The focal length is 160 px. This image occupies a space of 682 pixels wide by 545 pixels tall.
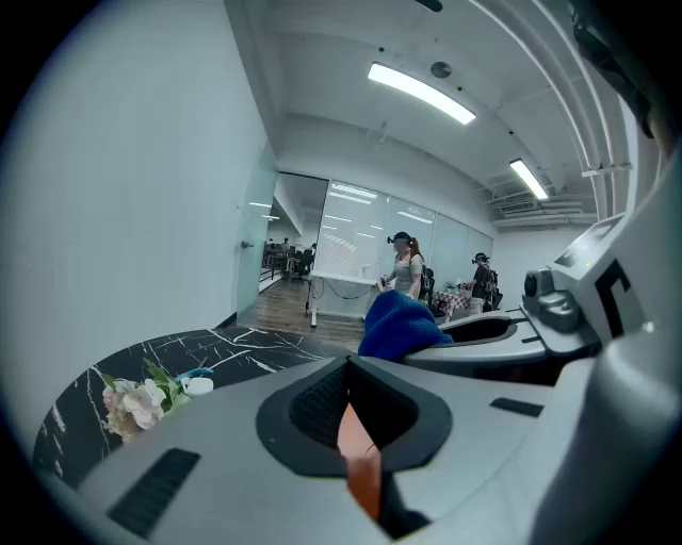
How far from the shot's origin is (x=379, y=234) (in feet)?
8.552

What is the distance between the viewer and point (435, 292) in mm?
2598

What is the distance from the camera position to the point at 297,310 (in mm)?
2771

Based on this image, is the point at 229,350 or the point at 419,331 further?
the point at 229,350

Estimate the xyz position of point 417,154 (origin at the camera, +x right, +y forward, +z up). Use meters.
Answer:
(1.346, 2.369, 2.232)

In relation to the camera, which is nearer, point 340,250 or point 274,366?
point 274,366

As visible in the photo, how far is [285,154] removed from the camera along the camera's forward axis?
85.02 inches

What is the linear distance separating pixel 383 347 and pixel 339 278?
7.264 ft

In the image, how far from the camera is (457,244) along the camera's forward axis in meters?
2.790

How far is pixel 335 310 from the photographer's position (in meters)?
2.486

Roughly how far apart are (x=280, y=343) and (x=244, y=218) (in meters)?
1.791

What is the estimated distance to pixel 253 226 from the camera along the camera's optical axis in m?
1.936

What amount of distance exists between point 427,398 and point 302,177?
116.14 inches

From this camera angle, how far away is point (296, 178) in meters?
2.392

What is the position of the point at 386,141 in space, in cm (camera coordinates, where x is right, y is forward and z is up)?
(74.9, 226.7, 237.8)

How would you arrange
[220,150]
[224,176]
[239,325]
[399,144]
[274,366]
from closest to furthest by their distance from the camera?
1. [274,366]
2. [220,150]
3. [224,176]
4. [239,325]
5. [399,144]

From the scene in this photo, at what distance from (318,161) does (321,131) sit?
577 millimetres

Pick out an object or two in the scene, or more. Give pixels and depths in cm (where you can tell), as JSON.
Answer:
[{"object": "blue cloth", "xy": [399, 320], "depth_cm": 12.0}, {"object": "box", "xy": [360, 463]}]
